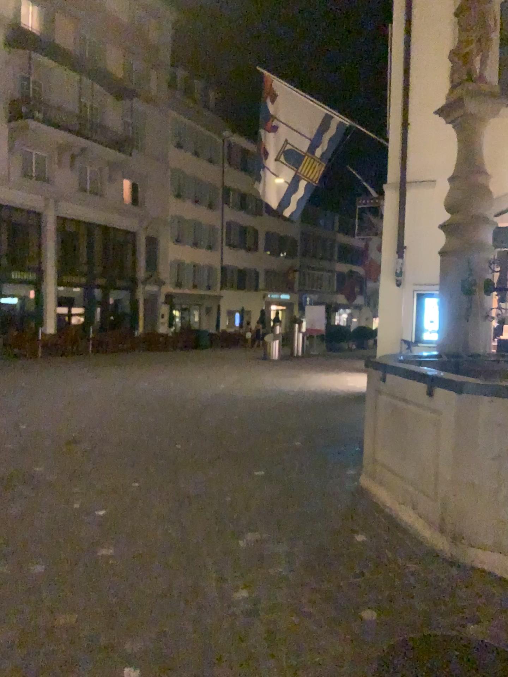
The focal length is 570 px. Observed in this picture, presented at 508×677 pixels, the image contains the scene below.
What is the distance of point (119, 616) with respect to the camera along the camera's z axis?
9.58 ft

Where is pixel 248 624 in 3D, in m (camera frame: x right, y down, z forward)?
(-0.02, 1.49, 2.89)

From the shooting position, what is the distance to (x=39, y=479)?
4789 mm

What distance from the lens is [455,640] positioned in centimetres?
270

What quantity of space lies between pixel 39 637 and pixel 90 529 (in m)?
1.30

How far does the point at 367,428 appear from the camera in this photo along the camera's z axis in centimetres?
482

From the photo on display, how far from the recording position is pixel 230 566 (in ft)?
11.4

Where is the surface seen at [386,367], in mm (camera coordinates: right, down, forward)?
(1068, 292, 4551)

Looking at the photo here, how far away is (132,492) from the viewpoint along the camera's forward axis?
462 cm

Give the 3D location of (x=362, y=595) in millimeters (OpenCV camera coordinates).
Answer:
(601, 1450, 3121)

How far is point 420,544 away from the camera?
3.69 metres

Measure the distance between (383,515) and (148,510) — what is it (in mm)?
1759

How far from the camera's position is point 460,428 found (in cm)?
350

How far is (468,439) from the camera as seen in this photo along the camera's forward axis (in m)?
3.44

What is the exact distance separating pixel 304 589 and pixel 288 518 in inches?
37.7
